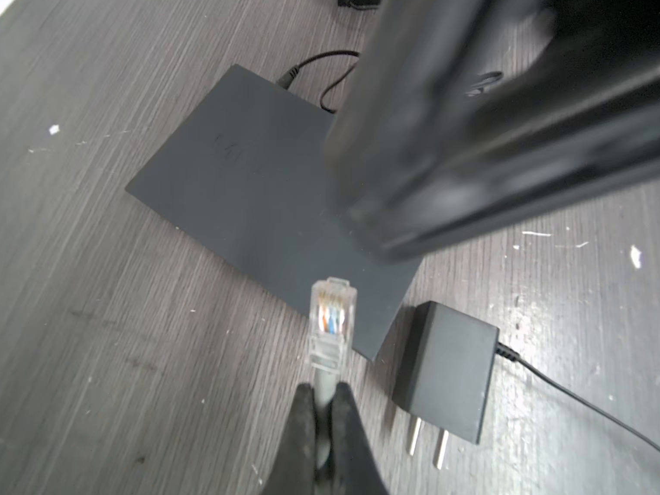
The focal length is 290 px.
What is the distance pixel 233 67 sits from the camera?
18.5 centimetres

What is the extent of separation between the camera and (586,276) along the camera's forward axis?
0.177m

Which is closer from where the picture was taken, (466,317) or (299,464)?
(299,464)

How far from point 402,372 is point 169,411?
121 millimetres

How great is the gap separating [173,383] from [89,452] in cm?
4.8

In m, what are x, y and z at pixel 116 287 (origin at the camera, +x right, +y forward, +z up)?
(-0.126, 0.169, -0.022)

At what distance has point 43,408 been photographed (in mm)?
151

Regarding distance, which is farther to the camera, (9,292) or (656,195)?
(656,195)

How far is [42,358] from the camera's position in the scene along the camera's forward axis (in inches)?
6.19

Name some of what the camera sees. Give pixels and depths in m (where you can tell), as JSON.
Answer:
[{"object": "plug", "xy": [332, 322], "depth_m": 0.075}, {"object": "cable", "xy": [323, 383]}, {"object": "adapter", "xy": [445, 370], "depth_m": 0.136}]

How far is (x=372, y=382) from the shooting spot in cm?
15.7

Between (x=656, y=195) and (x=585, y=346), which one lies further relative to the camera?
(x=656, y=195)

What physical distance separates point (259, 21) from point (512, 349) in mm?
280

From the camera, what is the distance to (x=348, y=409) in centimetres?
8.0

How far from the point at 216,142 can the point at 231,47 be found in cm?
10.6

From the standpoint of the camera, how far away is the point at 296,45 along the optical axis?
224 mm

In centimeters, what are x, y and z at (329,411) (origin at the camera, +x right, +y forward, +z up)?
(0.0, 8.4, -4.3)

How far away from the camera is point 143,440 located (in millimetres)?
148
